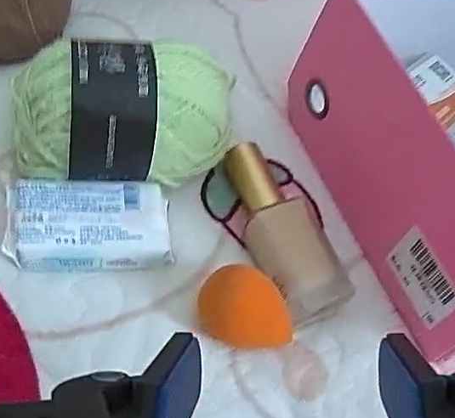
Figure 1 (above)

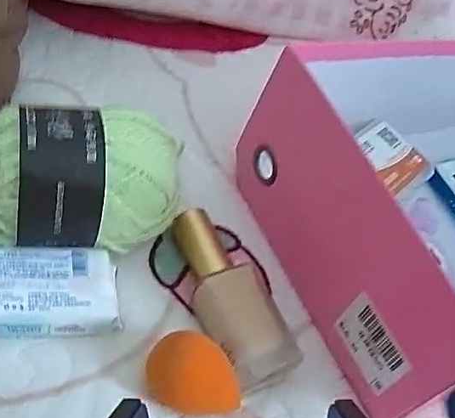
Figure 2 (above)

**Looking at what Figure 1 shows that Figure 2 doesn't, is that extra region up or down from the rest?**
Down.

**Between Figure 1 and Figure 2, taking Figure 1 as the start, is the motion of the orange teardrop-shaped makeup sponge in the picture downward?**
Yes.

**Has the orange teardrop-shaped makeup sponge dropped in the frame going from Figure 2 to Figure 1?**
No.

